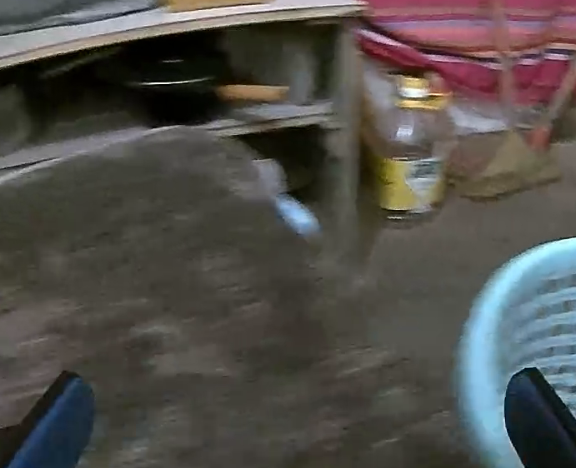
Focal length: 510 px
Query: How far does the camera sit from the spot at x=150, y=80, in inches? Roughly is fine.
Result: Approx. 30 in
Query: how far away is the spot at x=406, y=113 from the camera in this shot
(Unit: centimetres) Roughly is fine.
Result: Approx. 106 cm
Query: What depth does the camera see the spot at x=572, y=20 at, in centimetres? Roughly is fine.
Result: Approx. 125 cm
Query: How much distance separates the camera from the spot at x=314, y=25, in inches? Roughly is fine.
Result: Approx. 30 in
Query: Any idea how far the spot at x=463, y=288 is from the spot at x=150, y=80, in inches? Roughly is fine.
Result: Approx. 28 in
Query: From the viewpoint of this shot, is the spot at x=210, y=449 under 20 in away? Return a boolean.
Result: True
